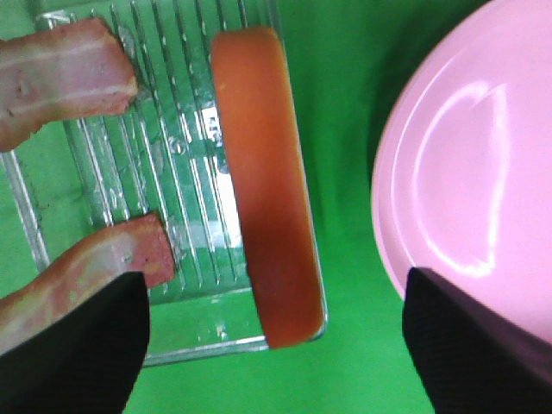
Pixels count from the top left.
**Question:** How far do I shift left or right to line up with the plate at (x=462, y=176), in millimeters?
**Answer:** About 106 millimeters right, I think.

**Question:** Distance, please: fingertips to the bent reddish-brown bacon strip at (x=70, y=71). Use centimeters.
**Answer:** 17.9 centimeters.

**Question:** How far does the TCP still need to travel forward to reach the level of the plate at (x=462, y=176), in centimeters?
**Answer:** 12.2 centimeters ahead.

